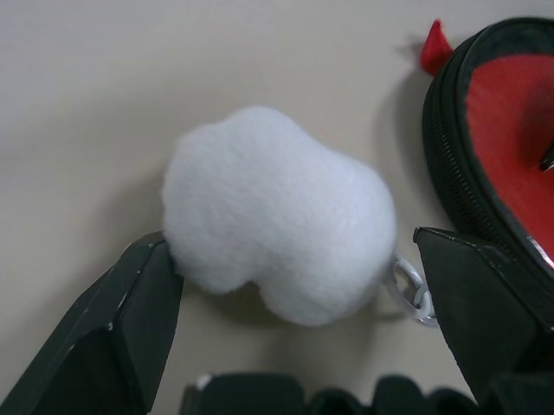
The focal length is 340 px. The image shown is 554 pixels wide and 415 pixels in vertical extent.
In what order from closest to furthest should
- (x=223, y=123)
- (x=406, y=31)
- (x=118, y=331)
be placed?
(x=118, y=331) → (x=223, y=123) → (x=406, y=31)

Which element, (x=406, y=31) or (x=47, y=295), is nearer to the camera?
(x=47, y=295)

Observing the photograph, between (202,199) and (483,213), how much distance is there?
3.88 inches

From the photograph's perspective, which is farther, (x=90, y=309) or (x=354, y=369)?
(x=354, y=369)

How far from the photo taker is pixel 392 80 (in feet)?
0.53

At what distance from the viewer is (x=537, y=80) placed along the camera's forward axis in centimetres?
16.8

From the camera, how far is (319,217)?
8.0 centimetres

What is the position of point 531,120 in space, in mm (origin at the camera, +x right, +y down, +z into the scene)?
(116, -41, 157)

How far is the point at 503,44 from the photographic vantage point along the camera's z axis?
162 millimetres

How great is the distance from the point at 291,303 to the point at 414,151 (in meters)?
0.10

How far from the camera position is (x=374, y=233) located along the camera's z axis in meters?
0.09

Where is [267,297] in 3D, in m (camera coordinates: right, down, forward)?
(-0.003, 0.022, 0.085)

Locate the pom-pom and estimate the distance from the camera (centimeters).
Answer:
[277, 225], 7.7 centimeters

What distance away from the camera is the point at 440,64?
0.545 ft

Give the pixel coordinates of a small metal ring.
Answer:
(413, 292)

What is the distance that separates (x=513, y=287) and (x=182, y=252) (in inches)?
2.66

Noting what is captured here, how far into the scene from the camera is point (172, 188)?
0.08 meters

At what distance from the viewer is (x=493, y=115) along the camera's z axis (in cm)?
15.3

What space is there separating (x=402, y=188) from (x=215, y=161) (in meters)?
0.09
